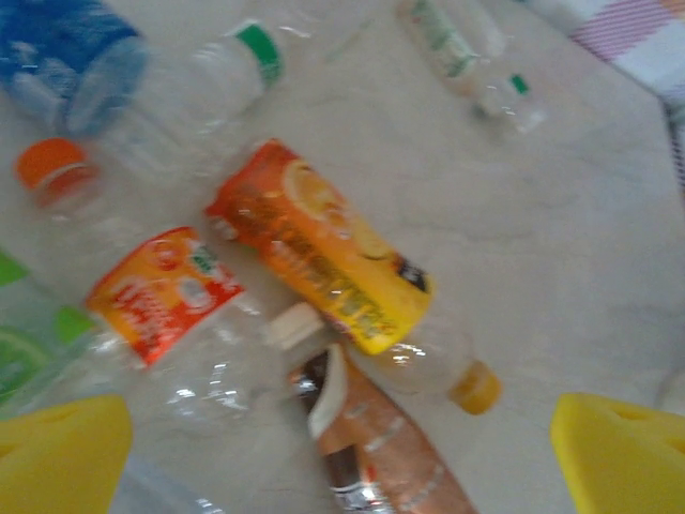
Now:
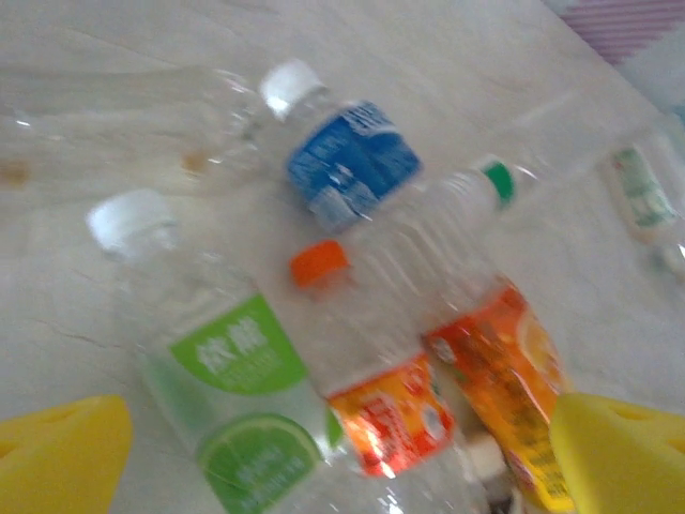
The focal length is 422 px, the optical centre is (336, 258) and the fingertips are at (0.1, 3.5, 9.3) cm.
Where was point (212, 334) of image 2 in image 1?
out of view
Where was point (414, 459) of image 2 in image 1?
[180, 335]
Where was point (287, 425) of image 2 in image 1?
[2, 334]
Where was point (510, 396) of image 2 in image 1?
[299, 255]
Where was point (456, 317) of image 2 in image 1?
[218, 187]
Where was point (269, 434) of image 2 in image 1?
out of view
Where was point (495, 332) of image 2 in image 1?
[258, 191]
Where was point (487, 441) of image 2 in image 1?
[298, 308]
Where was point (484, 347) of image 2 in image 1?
[254, 210]
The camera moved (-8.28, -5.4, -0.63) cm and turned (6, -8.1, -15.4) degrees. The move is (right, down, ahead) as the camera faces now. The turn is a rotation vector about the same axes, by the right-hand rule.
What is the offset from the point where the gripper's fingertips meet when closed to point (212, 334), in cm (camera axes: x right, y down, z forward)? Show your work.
In image 1: out of view, so can't triangulate
Depth ~ 16.1 cm
Right of the camera = (x - centre x) * depth / focal length = (212 - 336) * 16.1 / 422 = -4.7 cm
Down from the camera = (y - centre y) * depth / focal length = (334 - 258) * 16.1 / 422 = 2.9 cm
From the fingertips = (right, down, depth) - fingertips = (-4.7, 2.9, 16.1) - (0.1, 3.5, 9.3) = (-4.8, -0.6, 6.8) cm
Would closing now pinch that exact spot? no
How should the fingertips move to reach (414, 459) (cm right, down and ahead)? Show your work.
In image 1: (180, 335)
Lens distortion: small
Corrected for the turn = (180, 335) rotated by (-6, 8.1, 15.4) degrees = (222, 341)
Shift in x = 222 - 414 = -192 px
Pixels from centre = 222 - 336 = -114 px
Depth = (focal length * move right - pixels from centre * move ahead) / shift = (422 * (-8.28) - (-114) * (-0.63)) / (-192) = (-3494.16 - 71.82) / (-192) = -3565.98 / (-192) = 18.6 cm
Right of the camera = (x - centre x) * depth / focal length = (414 - 336) * 18.6 / 422 = 3.4 cm
Down from the camera = (y - centre y) * depth / focal length = (459 - 258) * 18.6 / 422 = 8.9 cm
From the fingertips = (right, down, depth) - fingertips = (3.4, 8.9, 18.6) - (0.1, 3.5, 9.3) = (3.3, 5.4, 9.3) cm
Would closing now pinch that exact spot? no
